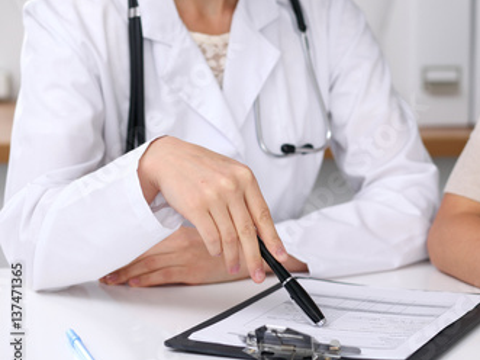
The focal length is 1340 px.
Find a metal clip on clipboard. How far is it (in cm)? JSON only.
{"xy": [292, 347], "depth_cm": 117.1}
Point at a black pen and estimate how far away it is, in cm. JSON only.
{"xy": [293, 288], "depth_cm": 127.6}
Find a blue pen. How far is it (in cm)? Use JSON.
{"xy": [84, 353], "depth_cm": 118.3}
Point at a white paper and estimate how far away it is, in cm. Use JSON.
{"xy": [351, 317], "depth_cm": 127.6}
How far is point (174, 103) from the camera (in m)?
1.56
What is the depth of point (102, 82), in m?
1.50
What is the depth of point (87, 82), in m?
1.48
